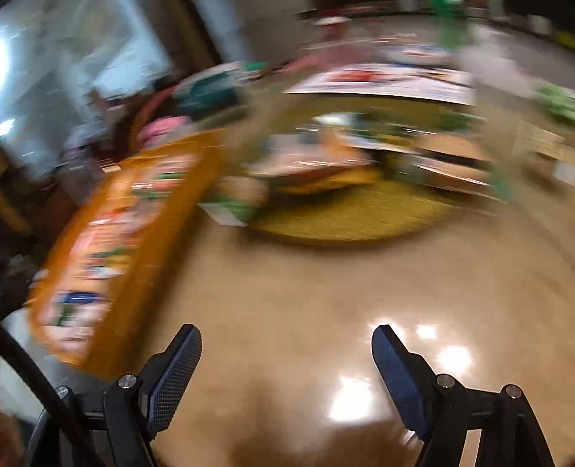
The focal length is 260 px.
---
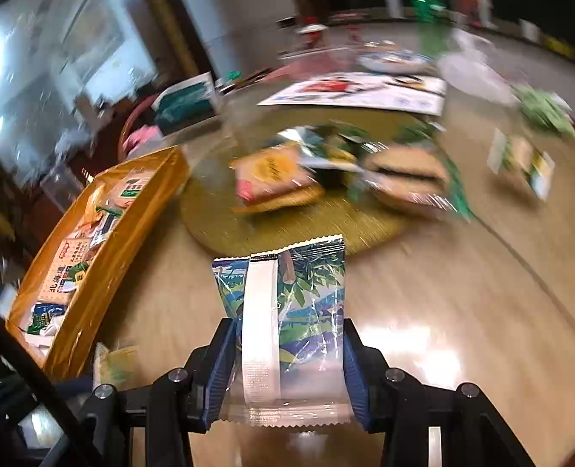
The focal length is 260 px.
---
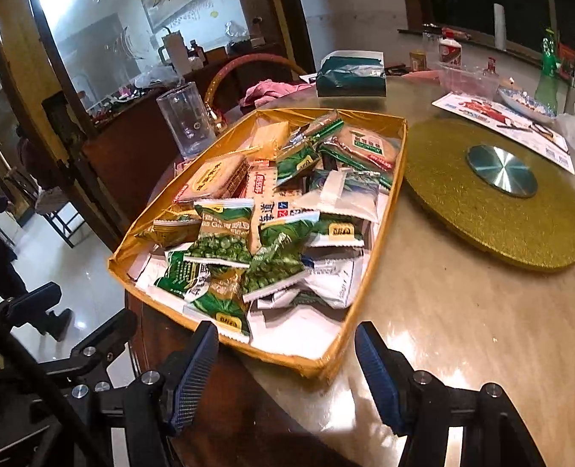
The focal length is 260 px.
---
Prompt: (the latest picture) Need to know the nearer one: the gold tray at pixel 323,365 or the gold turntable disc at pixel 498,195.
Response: The gold tray.

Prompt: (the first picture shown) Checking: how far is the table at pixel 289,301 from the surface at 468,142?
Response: 221 mm.

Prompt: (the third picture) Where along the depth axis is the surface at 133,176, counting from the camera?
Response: 1073 mm.

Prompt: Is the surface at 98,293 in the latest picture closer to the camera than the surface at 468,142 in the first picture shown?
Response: No.

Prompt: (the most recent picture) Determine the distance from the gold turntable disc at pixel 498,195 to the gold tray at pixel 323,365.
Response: 292 mm.

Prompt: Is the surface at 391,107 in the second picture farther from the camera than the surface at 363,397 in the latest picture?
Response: Yes.

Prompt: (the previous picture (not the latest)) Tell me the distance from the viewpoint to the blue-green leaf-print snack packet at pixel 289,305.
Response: 107 mm.

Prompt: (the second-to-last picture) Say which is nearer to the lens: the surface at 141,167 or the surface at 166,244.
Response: The surface at 166,244.

